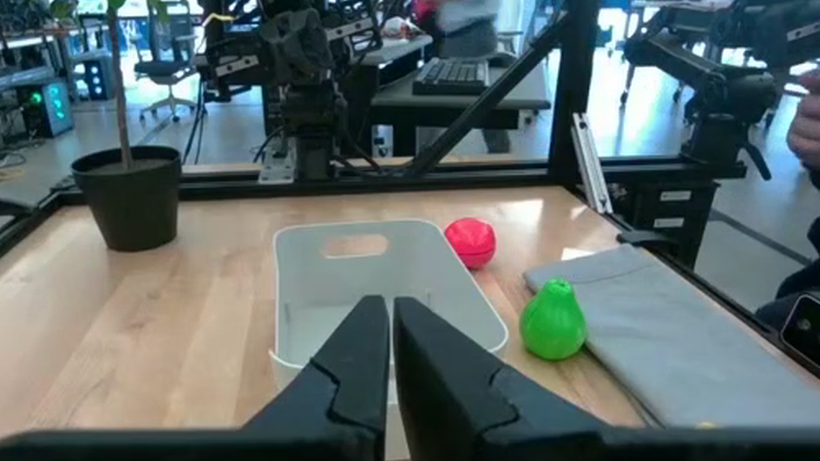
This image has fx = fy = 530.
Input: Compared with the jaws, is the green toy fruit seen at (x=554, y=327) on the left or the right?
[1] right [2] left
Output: [1] right
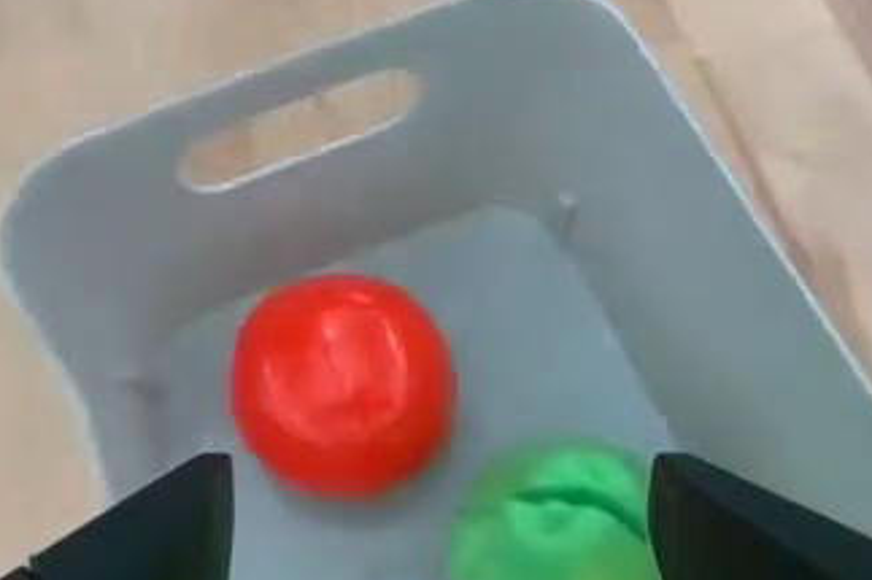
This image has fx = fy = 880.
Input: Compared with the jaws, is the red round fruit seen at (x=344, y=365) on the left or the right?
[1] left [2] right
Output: [1] left
